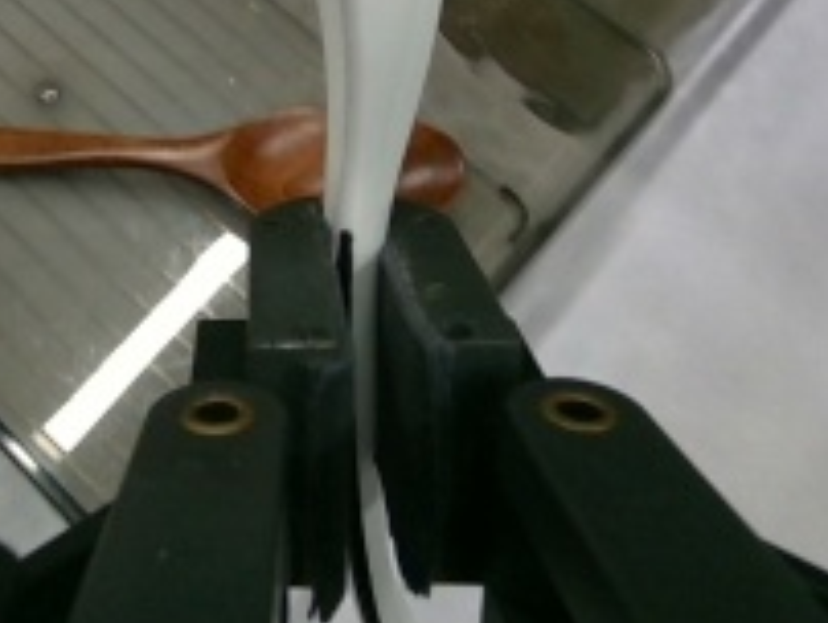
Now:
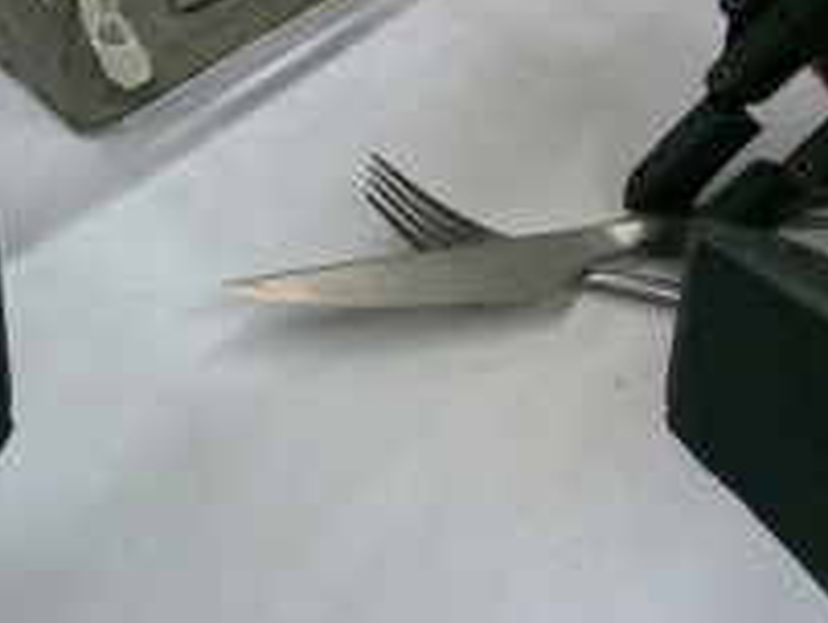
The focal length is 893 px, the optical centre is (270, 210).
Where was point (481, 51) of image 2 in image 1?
[665, 378]
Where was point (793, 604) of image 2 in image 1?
out of view
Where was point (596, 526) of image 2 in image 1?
out of view
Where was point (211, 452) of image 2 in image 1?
out of view
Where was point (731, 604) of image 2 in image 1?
out of view
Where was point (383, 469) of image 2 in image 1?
out of view
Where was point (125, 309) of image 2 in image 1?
out of view
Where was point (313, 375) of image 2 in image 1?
out of view
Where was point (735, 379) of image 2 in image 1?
on the gripper
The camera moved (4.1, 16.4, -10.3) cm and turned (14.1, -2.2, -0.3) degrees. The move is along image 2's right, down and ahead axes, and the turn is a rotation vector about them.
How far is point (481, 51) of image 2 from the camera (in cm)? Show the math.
In image 1: (665, 378)
Lens distortion: small
With the camera's turn undone = (665, 378) rotated by (-14.1, 2.2, 0.3) degrees = (741, 630)
Shift in y = 630 − 51 = 579 px
Pixels from centre = 630 − 210 = 420 px
Depth = (focal length × move down − pixels from centre × move ahead) / shift = (893 × 16.4 − 420 × (-10.3)) / 579 = (14645.2 − (-4326)) / 579 = 18971.2 / 579 = 32.8 cm
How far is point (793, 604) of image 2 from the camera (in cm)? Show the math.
In image 1: out of view, so can't triangulate
Depth by eye ≈ 20.8 cm
